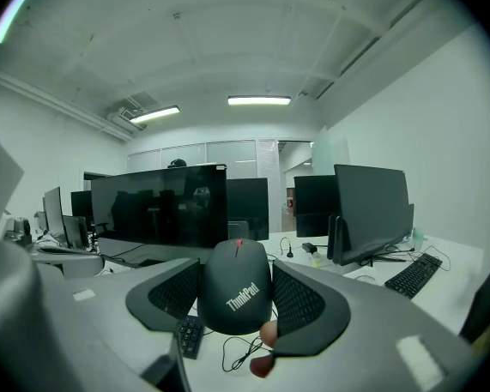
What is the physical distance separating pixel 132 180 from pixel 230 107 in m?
3.156

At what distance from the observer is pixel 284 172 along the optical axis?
3149mm

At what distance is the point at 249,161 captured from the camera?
2.871 meters

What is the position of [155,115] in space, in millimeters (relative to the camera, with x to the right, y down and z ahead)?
(-1794, -1642, 2026)

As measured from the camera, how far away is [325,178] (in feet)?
2.393

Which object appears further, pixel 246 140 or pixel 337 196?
pixel 246 140

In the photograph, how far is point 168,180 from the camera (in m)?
0.354

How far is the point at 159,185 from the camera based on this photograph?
0.354 meters

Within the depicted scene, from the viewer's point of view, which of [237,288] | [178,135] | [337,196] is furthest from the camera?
[178,135]

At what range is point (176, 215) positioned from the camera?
1.182ft

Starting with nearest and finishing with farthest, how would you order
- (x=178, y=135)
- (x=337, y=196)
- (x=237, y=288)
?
1. (x=237, y=288)
2. (x=337, y=196)
3. (x=178, y=135)

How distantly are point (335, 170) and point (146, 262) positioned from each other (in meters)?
0.760

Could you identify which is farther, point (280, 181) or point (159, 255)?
point (280, 181)

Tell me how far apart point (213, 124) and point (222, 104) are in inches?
21.98

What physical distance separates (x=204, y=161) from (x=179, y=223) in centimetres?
272.9

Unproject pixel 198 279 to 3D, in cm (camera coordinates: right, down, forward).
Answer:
(-3.4, 6.3, 8.3)

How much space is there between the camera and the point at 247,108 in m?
2.760

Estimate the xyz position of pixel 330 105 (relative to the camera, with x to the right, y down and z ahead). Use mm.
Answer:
(1994, -2117, 2364)

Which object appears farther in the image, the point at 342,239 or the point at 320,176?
the point at 320,176

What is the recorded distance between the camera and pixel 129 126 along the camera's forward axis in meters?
2.380

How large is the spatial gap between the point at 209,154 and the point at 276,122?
1.738 m

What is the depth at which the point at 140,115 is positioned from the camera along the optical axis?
1918mm

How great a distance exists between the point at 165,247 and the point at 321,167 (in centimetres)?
307.6
